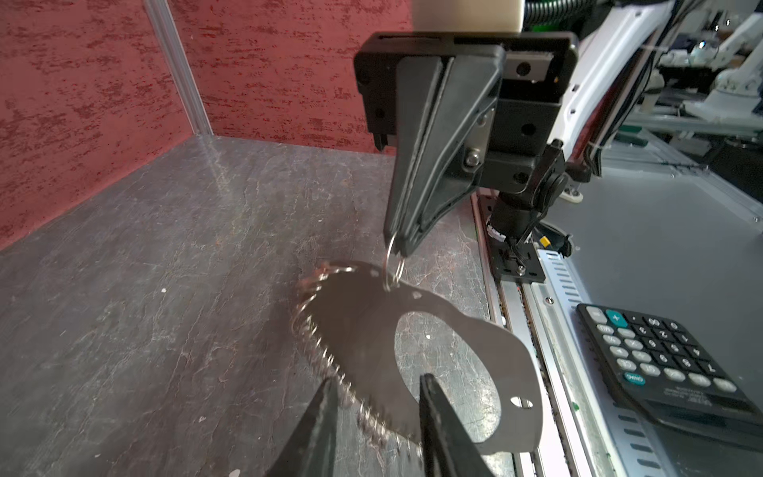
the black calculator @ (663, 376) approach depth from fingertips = 4.5 in
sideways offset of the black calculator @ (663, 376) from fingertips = Right 11.0 in
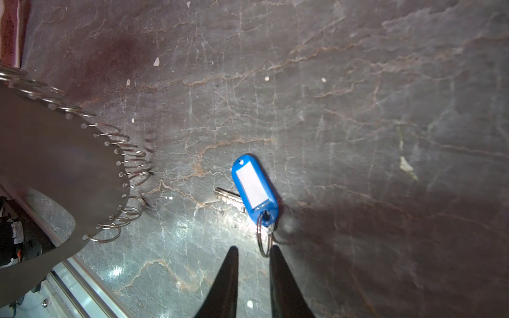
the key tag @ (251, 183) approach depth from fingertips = 1.5 in
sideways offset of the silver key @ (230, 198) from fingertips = Left 0.7 in
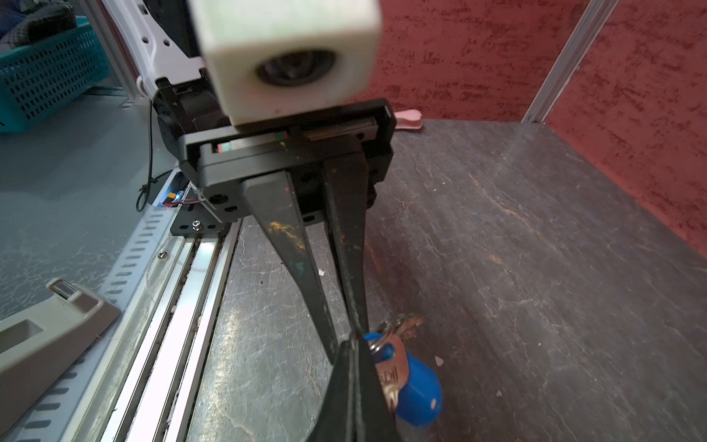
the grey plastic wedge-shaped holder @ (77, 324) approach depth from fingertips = 3.7 in
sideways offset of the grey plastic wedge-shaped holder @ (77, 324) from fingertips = Left 9.8 in
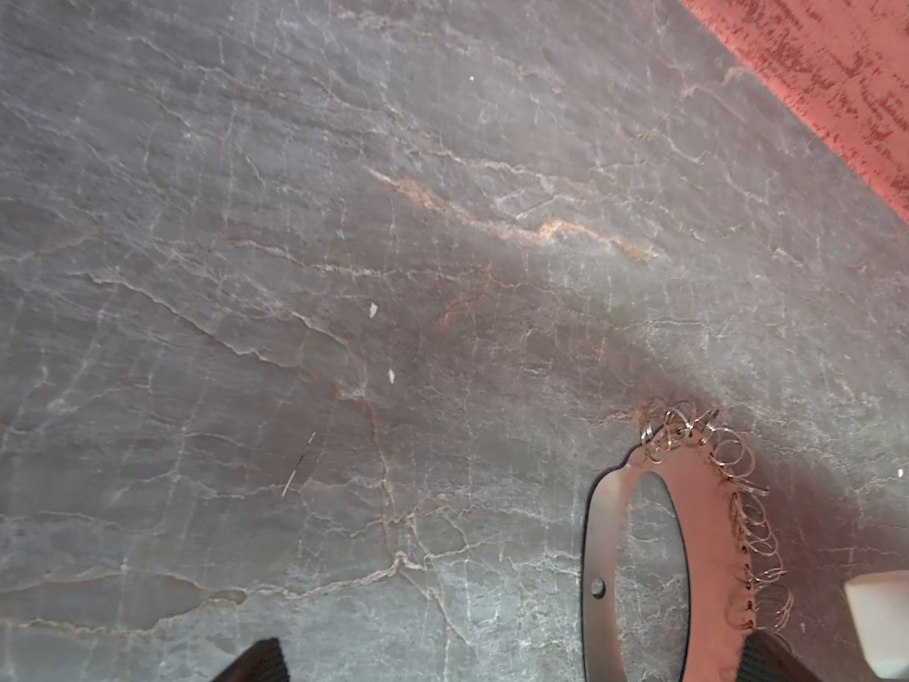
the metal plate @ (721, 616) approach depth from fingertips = 4.6 in
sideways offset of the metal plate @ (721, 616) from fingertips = Right 4.6 in
